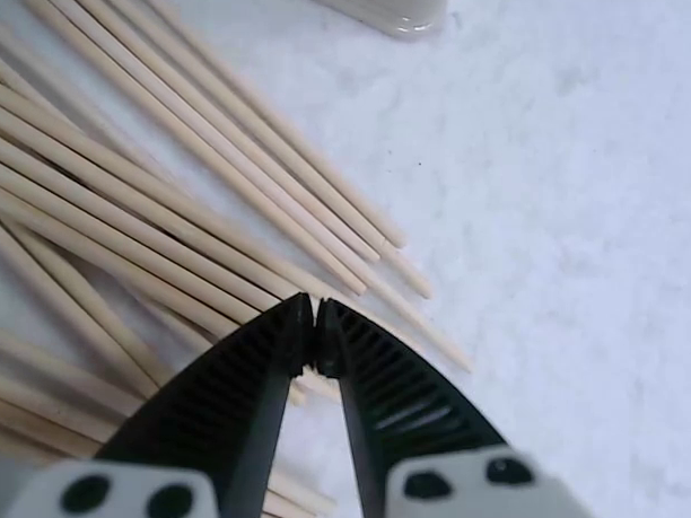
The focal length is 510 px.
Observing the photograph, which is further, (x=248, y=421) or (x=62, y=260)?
(x=62, y=260)

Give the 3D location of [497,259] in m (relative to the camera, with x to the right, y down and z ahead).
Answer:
(0.058, 0.000, 0.192)

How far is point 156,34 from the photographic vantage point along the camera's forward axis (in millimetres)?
173

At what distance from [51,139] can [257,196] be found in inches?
2.46

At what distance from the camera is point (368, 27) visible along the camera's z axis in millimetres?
196

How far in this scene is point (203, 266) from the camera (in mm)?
155

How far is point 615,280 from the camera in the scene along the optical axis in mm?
204

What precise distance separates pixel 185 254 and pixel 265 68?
78 mm

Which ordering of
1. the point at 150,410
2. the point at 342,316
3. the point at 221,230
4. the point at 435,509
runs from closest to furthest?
the point at 435,509
the point at 150,410
the point at 342,316
the point at 221,230

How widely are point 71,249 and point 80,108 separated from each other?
4.6 centimetres

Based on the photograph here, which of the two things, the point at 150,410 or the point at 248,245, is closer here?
the point at 150,410

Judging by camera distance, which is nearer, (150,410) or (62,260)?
(150,410)

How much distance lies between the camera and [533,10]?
23.0 cm

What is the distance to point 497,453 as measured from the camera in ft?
0.264

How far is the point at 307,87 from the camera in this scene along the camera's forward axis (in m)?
0.190

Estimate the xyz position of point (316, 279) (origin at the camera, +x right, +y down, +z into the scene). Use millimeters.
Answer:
(-9, 7, 165)

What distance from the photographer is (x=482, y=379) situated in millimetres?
179

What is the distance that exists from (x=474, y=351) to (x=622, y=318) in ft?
0.221

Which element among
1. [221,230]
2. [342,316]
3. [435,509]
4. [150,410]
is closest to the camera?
[435,509]

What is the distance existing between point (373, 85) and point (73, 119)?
105mm

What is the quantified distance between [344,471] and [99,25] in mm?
164

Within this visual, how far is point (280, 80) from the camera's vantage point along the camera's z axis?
0.187 m

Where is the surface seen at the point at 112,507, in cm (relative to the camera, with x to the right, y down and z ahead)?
(-3.1, 3.3, 6.9)
